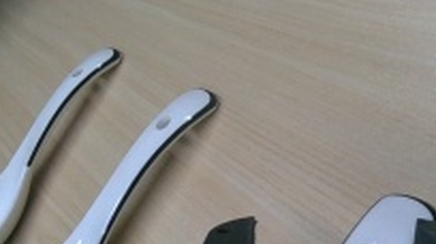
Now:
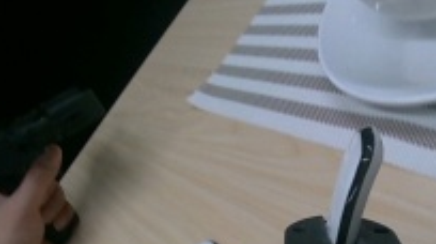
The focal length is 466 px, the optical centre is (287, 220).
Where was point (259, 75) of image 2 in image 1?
out of view
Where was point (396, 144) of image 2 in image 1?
out of view
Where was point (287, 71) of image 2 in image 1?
out of view
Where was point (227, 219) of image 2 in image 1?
[133, 19]
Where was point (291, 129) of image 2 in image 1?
out of view
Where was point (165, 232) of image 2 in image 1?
[59, 47]
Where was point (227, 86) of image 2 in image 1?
out of view
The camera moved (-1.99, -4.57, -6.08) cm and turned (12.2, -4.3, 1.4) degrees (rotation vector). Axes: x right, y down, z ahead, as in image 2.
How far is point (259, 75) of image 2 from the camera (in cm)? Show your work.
In image 1: out of view, so can't triangulate
Estimated depth ≈ 37.3 cm
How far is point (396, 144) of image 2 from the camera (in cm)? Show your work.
In image 1: out of view, so can't triangulate
Estimated depth ≈ 25.0 cm
